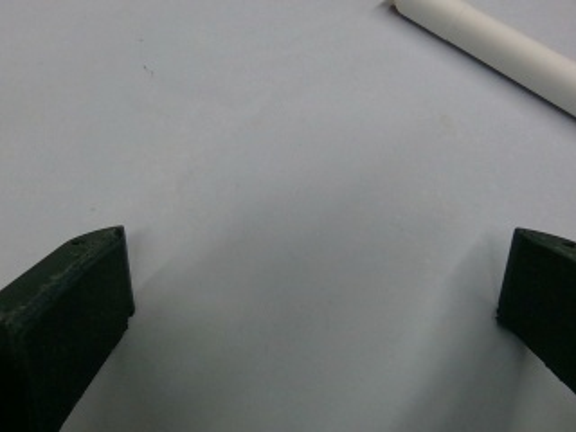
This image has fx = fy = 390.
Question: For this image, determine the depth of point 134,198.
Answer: ~116 mm

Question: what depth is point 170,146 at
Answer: ~124 mm

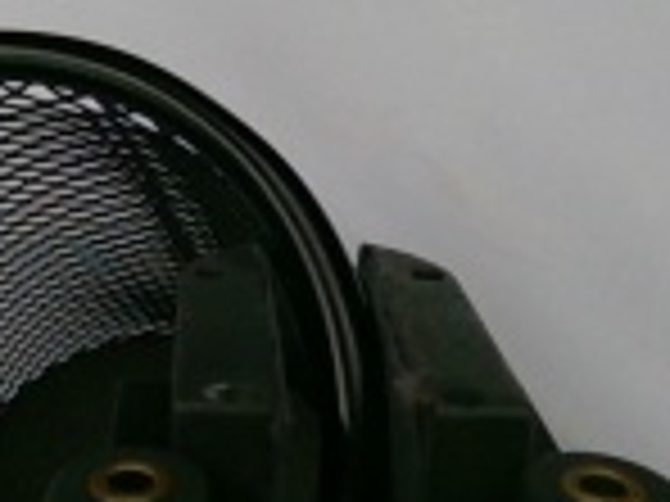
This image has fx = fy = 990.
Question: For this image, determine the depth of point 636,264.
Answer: ~209 mm

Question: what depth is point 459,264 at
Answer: ~209 mm

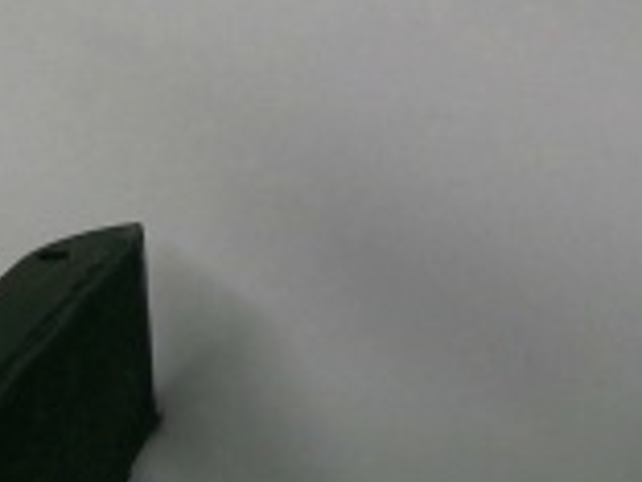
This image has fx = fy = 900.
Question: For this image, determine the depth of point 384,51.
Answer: ~127 mm

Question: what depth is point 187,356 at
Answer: ~109 mm

